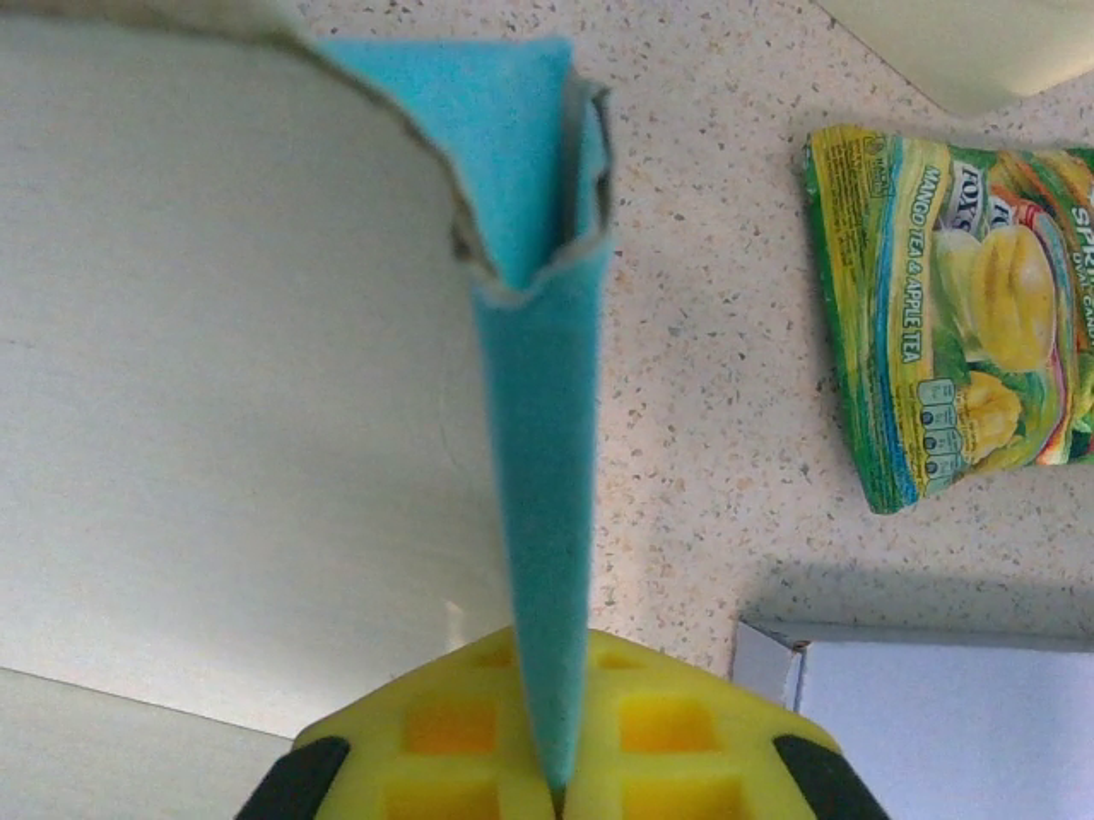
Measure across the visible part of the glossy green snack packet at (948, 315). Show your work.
Physical size: about 11.9 cm
Edge pixels: (948, 146), (948, 486)
Size in pixels = 486 - 146 = 340 px
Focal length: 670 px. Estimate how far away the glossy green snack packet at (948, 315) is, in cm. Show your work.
Depth = focal length * physical size / size in pixels = 670 * 11.9 / 340 = 23.4 cm
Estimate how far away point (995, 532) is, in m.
0.272
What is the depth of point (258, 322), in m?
0.185
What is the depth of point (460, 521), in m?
0.197
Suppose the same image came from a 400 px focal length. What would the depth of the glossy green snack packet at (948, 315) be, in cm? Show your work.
Depth = focal length * physical size / size in pixels = 400 * 11.9 / 340 = 14.0 cm
